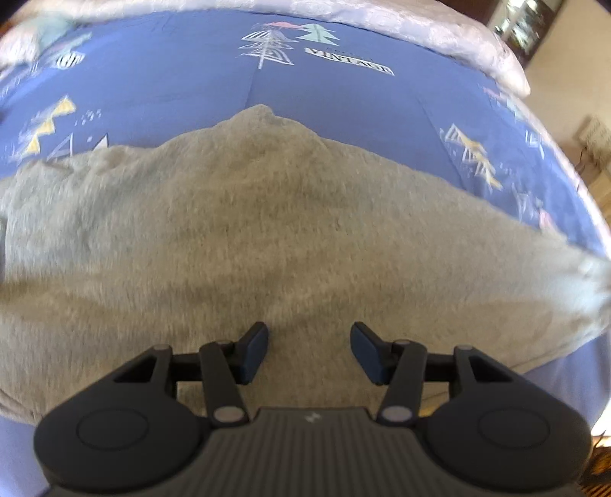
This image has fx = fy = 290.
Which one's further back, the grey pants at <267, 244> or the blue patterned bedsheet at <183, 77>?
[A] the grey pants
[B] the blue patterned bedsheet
B

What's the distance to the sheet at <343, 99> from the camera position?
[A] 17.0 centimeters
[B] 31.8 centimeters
B

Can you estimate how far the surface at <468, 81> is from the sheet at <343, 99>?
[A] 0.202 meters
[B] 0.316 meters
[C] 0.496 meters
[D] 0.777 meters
C

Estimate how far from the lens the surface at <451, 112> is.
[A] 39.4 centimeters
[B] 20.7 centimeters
A

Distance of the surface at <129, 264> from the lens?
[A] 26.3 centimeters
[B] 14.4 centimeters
B

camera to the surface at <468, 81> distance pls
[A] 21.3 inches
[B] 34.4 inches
A

